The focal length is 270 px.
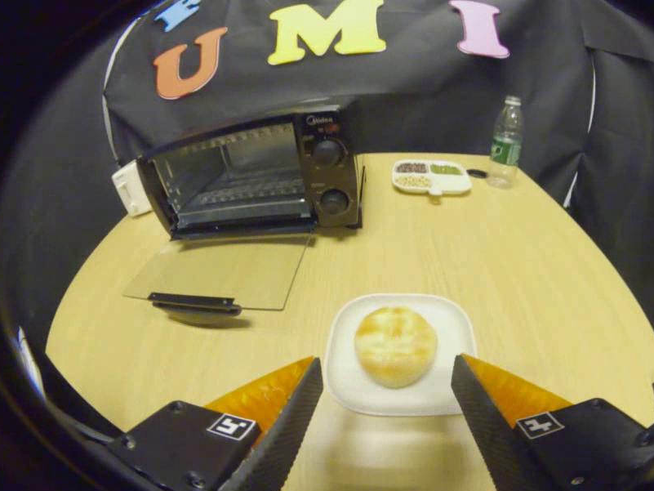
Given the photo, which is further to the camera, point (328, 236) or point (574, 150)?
point (574, 150)

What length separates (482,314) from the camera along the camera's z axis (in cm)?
23.3

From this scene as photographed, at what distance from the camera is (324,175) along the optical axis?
334mm

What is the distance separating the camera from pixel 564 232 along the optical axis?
0.973 feet

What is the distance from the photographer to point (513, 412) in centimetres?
6.1

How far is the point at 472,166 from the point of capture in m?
0.535

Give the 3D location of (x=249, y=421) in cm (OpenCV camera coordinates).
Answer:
(-3.4, 7.2, 7.4)

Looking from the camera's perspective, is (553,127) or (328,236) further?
(553,127)

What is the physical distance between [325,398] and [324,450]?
2.26 inches

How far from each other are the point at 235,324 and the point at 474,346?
0.857 ft

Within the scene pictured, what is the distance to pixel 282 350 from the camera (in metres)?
0.250

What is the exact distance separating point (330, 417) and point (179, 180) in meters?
0.463

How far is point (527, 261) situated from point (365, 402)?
11.13 inches

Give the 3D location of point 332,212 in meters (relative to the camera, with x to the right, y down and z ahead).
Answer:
(0.007, -0.052, 0.360)

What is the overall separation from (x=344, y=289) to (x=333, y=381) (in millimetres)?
126

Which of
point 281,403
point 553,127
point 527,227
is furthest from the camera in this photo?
point 553,127

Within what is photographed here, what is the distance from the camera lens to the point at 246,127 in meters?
0.298

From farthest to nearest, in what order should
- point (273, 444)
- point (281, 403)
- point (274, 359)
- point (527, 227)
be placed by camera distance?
point (527, 227)
point (274, 359)
point (281, 403)
point (273, 444)

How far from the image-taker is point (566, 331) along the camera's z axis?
17.9 centimetres

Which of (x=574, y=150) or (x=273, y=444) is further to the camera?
(x=574, y=150)

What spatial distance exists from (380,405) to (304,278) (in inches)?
7.71

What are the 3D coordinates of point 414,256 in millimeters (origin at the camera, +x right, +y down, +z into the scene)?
(113, 15, 326)

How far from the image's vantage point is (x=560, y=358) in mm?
159
